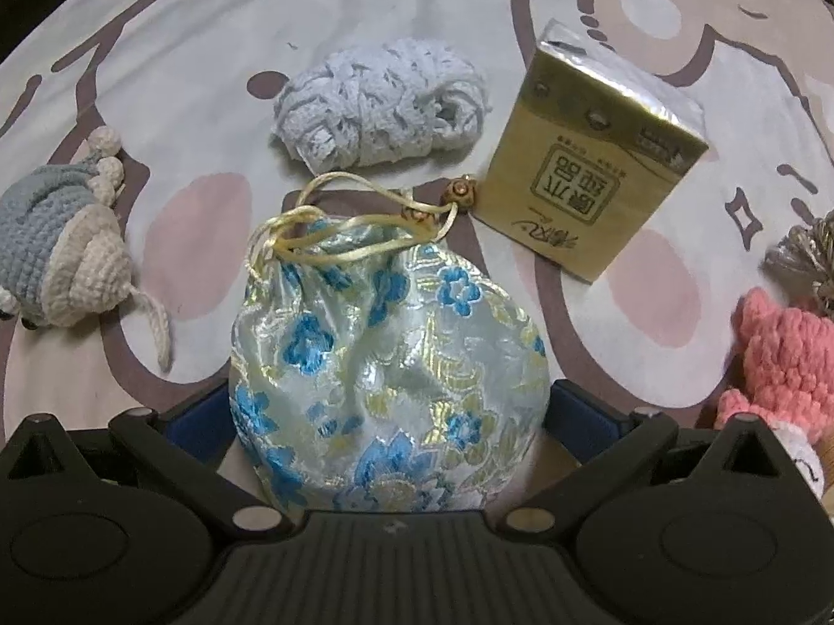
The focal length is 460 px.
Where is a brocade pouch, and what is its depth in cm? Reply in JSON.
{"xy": [389, 370], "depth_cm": 11.7}
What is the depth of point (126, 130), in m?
0.180
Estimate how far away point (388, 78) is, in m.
0.152
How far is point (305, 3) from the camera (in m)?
0.225
